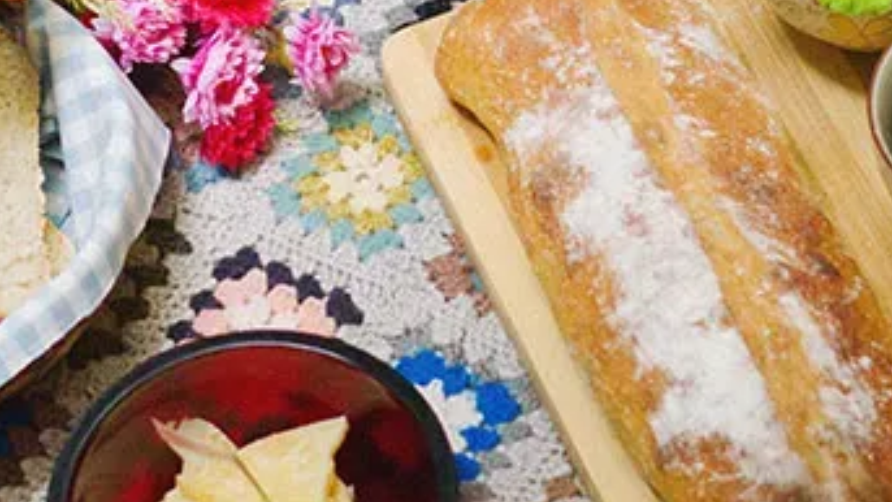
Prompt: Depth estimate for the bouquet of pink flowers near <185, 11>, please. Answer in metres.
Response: 1.406 metres

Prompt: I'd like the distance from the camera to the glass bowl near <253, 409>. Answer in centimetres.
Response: 127.1 centimetres

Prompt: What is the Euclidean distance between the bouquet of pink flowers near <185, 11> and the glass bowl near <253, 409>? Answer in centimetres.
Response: 21.3 centimetres

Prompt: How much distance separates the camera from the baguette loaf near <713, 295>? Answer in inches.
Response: 49.6 inches

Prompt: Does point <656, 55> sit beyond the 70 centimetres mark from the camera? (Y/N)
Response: Y

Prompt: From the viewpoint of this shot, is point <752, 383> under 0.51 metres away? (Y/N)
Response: N

